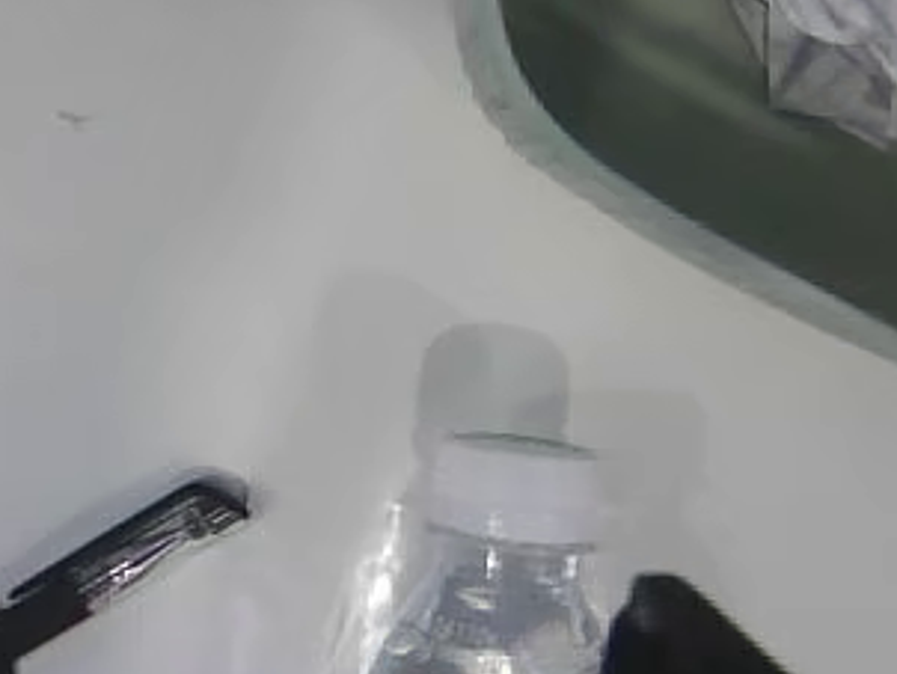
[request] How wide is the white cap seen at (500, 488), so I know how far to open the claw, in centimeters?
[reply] around 1.9 centimeters
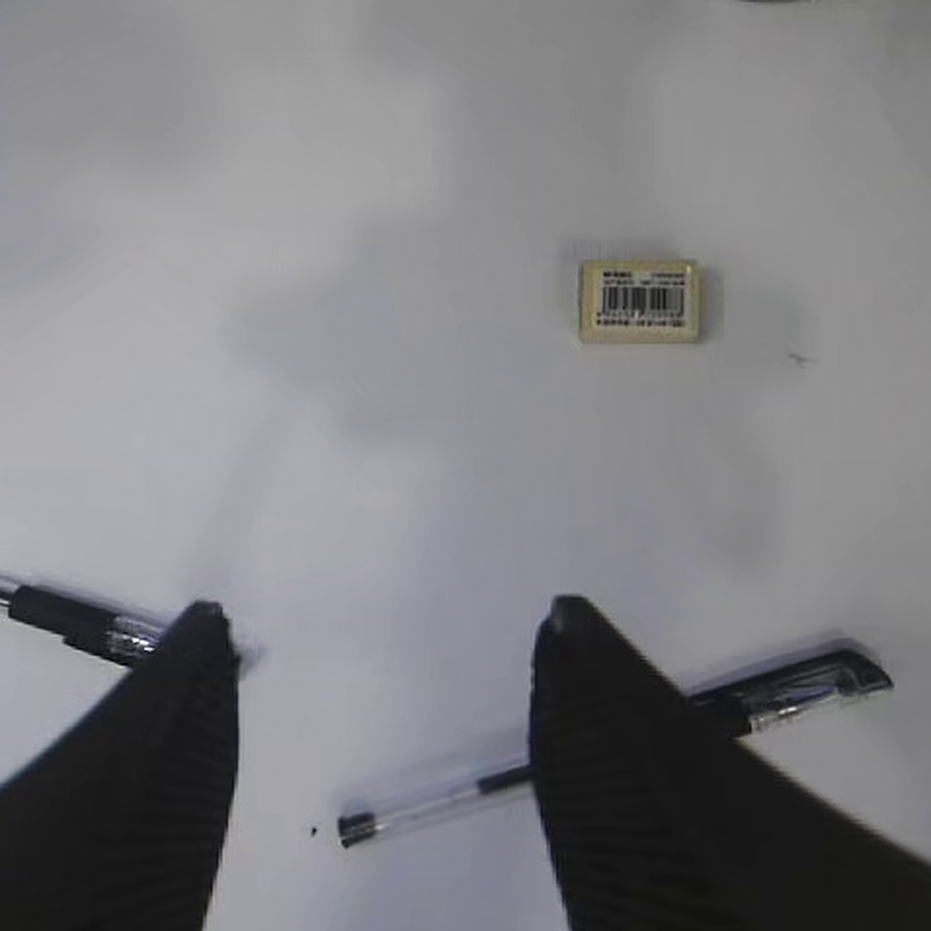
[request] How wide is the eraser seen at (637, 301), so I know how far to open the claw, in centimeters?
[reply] around 3.3 centimeters
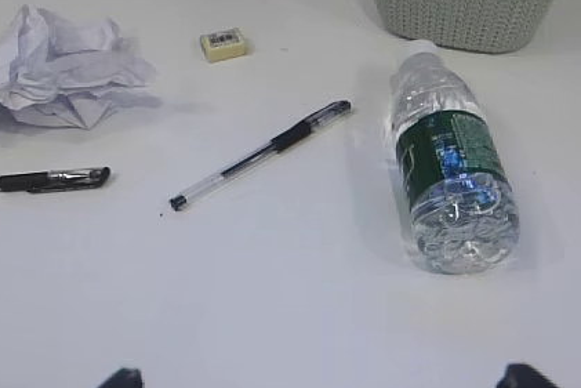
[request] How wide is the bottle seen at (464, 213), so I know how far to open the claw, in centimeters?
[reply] around 5.4 centimeters
